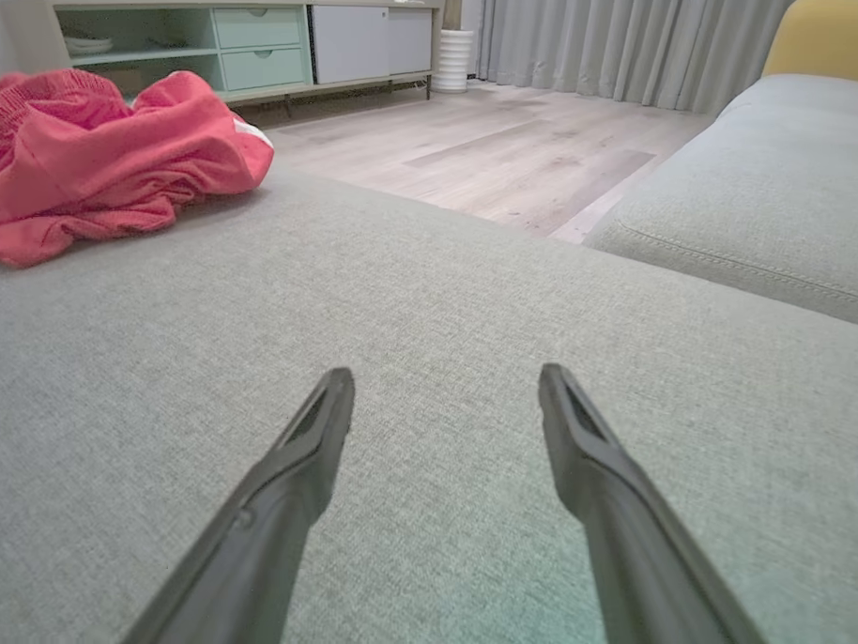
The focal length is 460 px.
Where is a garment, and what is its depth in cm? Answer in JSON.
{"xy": [48, 166], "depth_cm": 25.5}
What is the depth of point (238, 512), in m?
0.069
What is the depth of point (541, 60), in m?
3.406
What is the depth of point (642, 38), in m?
2.993
